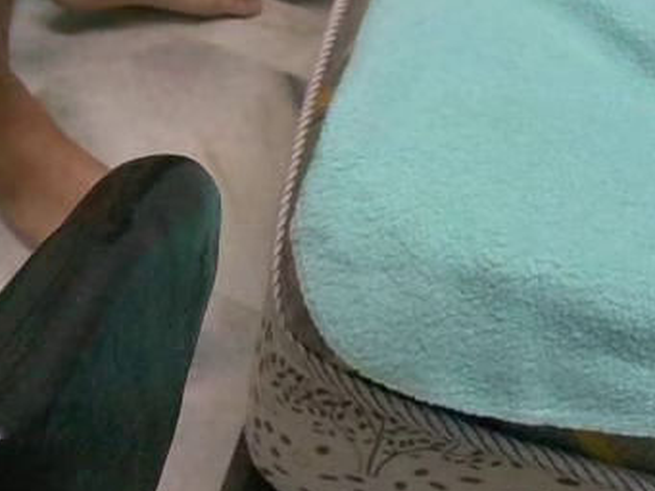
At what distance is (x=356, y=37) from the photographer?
0.316m

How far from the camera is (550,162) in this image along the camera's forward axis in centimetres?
28.0

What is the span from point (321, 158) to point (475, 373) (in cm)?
8.9

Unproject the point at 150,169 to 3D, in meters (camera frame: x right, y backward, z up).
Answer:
(-0.020, -0.094, 0.009)

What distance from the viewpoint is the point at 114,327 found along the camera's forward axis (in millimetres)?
72

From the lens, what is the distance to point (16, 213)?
2.447 ft

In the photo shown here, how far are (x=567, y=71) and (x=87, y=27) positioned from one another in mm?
756

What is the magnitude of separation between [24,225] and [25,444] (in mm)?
726

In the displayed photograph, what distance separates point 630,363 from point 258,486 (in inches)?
9.06

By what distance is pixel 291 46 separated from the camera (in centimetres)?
95.5

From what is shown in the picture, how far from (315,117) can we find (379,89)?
2.7 centimetres

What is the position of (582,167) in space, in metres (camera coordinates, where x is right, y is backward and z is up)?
(0.095, -0.280, 0.028)

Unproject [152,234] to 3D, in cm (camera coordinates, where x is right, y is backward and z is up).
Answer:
(-1.8, -8.3, 0.1)

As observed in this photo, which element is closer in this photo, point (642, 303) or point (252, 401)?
point (642, 303)

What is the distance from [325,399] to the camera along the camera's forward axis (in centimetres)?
30.2

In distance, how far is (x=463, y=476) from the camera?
1.030ft

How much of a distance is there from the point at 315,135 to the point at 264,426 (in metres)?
0.136

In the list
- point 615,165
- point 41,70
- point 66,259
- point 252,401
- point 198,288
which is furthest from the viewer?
point 41,70

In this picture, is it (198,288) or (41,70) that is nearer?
(198,288)

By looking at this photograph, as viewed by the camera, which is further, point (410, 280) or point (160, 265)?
point (410, 280)

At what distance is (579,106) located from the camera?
0.302m

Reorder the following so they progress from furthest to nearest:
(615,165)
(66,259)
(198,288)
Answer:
(615,165) > (198,288) > (66,259)

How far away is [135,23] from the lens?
0.953 metres
